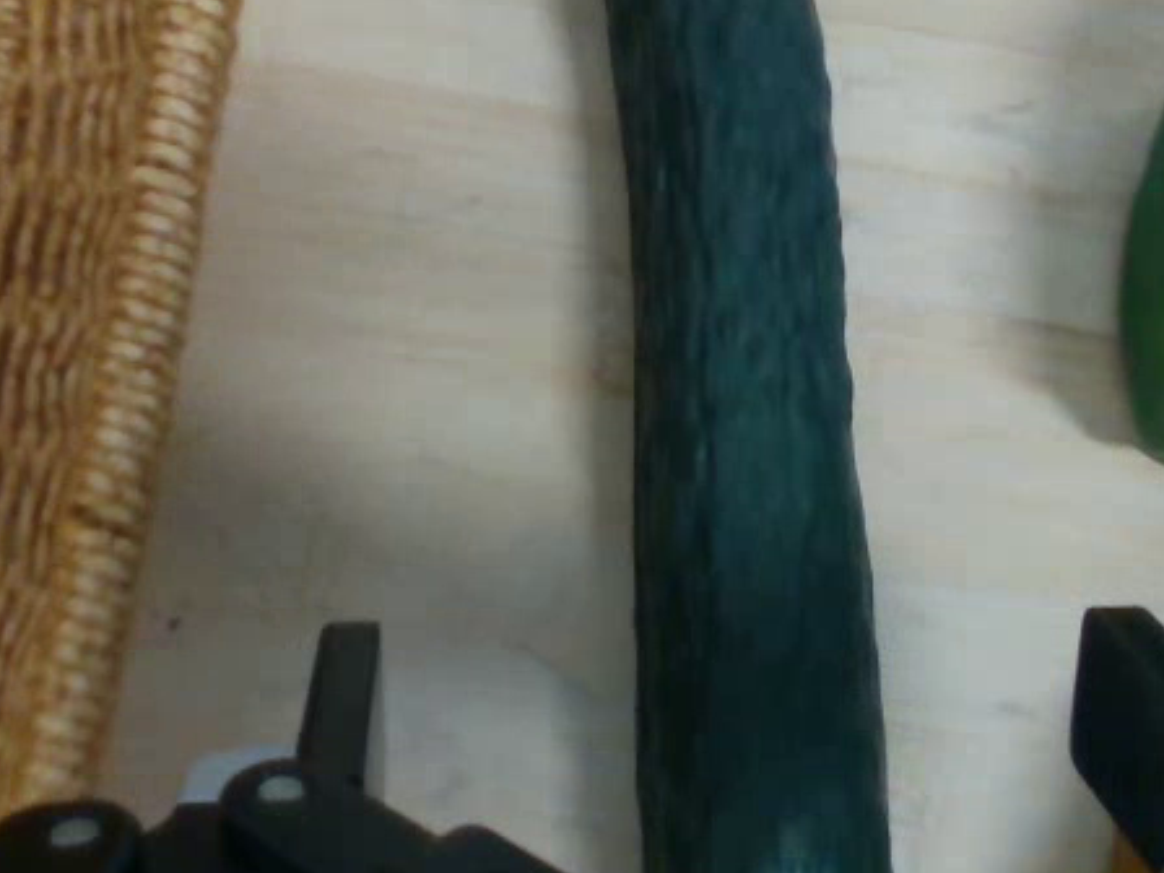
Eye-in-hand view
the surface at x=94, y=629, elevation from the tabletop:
77 millimeters
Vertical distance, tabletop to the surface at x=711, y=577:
33 millimeters
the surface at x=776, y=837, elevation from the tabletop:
38 millimeters
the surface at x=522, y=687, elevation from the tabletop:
0 millimeters
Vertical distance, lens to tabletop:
267 millimeters
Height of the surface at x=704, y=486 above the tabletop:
32 millimeters
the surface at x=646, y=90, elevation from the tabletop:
22 millimeters
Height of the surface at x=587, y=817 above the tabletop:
0 millimeters
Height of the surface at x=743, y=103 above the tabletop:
31 millimeters
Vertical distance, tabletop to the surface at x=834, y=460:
31 millimeters
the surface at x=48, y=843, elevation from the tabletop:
137 millimeters
